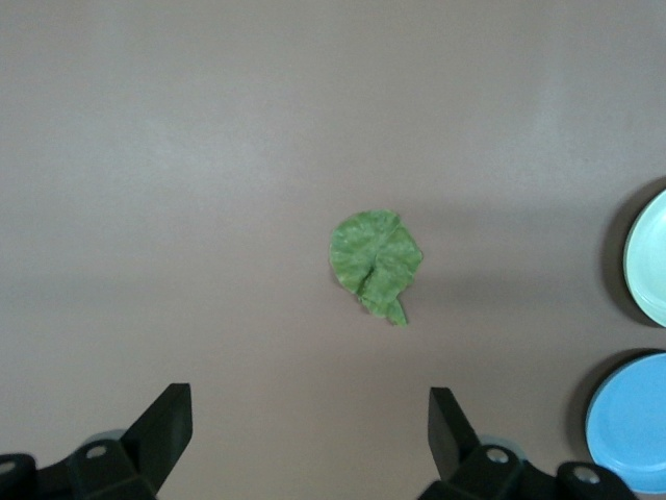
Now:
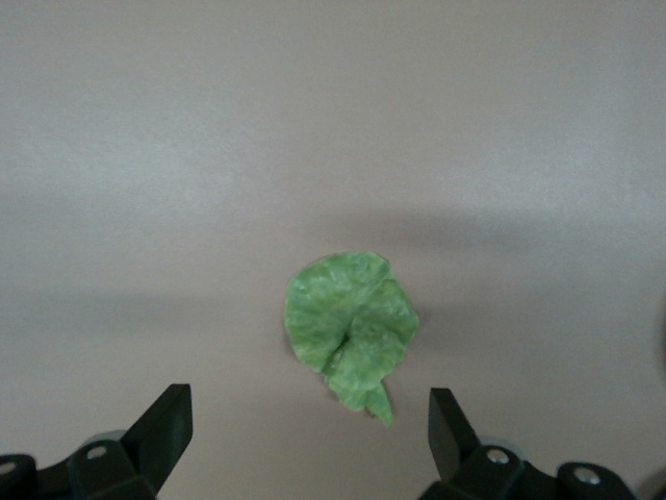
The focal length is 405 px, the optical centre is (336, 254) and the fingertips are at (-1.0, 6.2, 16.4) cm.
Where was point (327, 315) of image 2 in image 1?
[358, 254]
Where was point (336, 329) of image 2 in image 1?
[365, 263]
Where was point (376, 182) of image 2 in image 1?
[388, 161]
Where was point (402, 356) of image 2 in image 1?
[411, 280]
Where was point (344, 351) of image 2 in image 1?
[371, 277]
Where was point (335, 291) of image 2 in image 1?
[363, 236]
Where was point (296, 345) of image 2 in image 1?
[338, 274]
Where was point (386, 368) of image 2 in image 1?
[400, 287]
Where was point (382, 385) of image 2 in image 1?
[397, 300]
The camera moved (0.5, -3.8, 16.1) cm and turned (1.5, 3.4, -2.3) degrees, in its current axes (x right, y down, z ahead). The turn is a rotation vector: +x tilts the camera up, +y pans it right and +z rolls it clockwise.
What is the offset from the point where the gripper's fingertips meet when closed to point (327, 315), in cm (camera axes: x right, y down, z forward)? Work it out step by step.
In image 1: (358, 254)
Lens distortion: small
Corrected for the turn = (358, 254) rotated by (-1.5, -3.4, 2.3) degrees = (334, 265)
Disparity in y = 265 - 315 = -50 px
Pixels from centre = 265 - 254 = 11 px
Depth = (focal length * move down - pixels from centre * move ahead) / disparity = (405 * (-3.8) - 11 * 16.1) / (-50) = (-1539 - 177.1) / (-50) = -1716.1 / (-50) = 34.3 cm
Right of the camera = (x - centre x) * depth / focal length = (327 - 336) * 34.3 / 405 = -0.8 cm
Down from the camera = (y - centre y) * depth / focal length = (315 - 254) * 34.3 / 405 = 5.2 cm
From the fingertips = (right, down, depth) - fingertips = (-0.8, 5.2, 34.3) - (-1.0, 6.2, 16.4) = (0.2, -1.0, 17.9) cm
Between the fingers? no
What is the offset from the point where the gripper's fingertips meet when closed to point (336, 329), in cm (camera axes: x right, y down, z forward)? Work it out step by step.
In image 1: (365, 263)
Lens distortion: small
Corrected for the turn = (365, 263) rotated by (-1.5, -3.4, 2.3) degrees = (340, 274)
Disparity in y = 274 - 329 = -55 px
Pixels from centre = 274 - 254 = 20 px
Depth = (focal length * move down - pixels from centre * move ahead) / disparity = (405 * (-3.8) - 20 * 16.1) / (-55) = (-1539 - 322) / (-55) = -1861 / (-55) = 33.8 cm
Right of the camera = (x - centre x) * depth / focal length = (336 - 336) * 33.8 / 405 = 0.0 cm
Down from the camera = (y - centre y) * depth / focal length = (329 - 254) * 33.8 / 405 = 6.3 cm
From the fingertips = (right, down, depth) - fingertips = (0.0, 6.3, 33.8) - (-1.0, 6.2, 16.4) = (1.0, 0.1, 17.4) cm
Between the fingers? no
